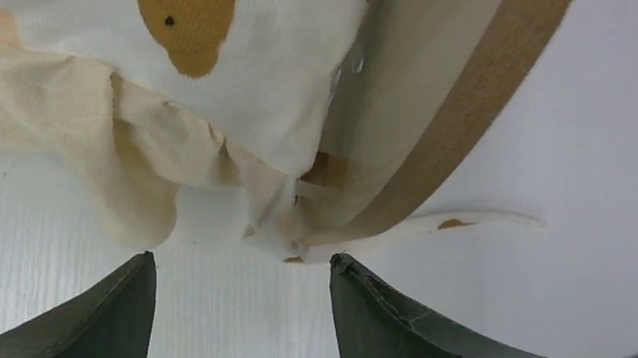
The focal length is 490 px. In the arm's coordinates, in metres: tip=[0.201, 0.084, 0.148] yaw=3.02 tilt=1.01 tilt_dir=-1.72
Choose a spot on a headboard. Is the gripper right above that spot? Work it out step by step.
Headboard: pixel (473, 71)
Spot straight below the gripper: (233, 265)
Offset right in the picture ≈ 0.042 m
Offset up in the picture ≈ 0.036 m
Picture right, in the arm's axes = (cos(yaw), sin(yaw)) = (cos(3.02), sin(3.02)) = (-0.993, 0.121)
Picture up, in the arm's axes = (-sin(yaw), cos(yaw)) = (-0.121, -0.993)
Move = offset right × picture right + offset up × picture up = 0.042 × (-0.993, 0.121) + 0.036 × (-0.121, -0.993) = (-0.046, -0.031) m
New position = tip + move = (0.201, 0.084) + (-0.046, -0.031) = (0.155, 0.053) m
Distance to move = √((-0.046)² + (-0.031)²) = 0.055 m
Lined up (within 0.02 m)? 0.055 ≥ 0.02, so no
